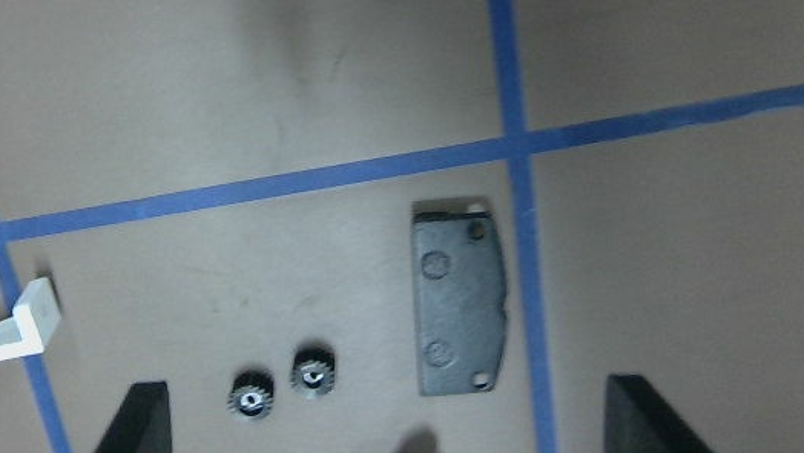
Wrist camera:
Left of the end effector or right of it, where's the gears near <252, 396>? I'm going with left.
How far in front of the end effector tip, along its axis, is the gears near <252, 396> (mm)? 190mm or so.
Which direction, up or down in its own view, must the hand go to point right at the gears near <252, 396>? Go down.
